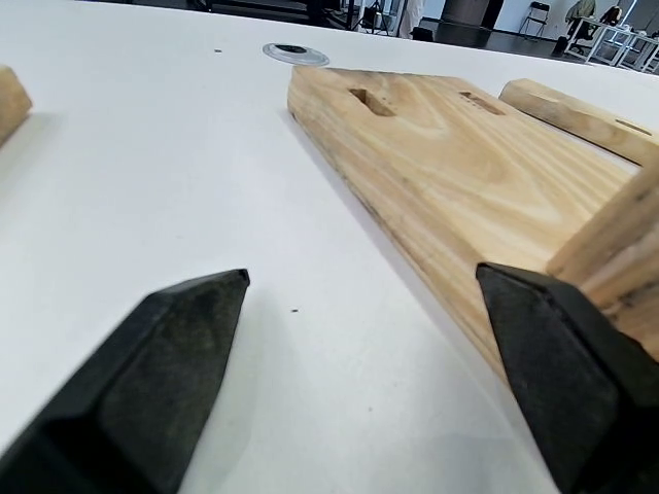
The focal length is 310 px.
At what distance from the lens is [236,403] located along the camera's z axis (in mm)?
88

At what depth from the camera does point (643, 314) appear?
0.288 feet

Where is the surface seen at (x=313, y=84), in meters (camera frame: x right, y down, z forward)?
(-0.022, -0.111, 0.195)

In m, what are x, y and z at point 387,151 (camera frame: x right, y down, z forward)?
(0.019, -0.054, 0.150)

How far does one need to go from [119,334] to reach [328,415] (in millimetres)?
58

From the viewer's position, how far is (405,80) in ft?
0.771

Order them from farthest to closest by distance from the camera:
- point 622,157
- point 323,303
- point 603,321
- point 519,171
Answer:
point 622,157 → point 519,171 → point 323,303 → point 603,321

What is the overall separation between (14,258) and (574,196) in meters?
0.241

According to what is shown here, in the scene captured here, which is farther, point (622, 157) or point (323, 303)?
point (622, 157)

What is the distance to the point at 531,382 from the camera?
0.069 meters

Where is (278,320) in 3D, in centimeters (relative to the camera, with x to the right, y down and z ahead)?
(-2.4, 2.0, 10.8)

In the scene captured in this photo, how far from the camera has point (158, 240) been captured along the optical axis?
12.3 cm

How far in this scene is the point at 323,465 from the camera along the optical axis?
0.081 metres

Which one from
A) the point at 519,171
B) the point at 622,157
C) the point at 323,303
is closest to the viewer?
the point at 323,303

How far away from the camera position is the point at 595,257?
97 millimetres

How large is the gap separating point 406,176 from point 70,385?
0.414 ft

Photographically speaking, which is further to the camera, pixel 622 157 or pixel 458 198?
pixel 622 157

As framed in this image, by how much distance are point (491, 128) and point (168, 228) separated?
0.657 ft

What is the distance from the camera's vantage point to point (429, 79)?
253 mm

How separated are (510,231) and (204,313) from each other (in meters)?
0.104

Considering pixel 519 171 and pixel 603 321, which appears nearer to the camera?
pixel 603 321

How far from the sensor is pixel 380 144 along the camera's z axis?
0.506 feet
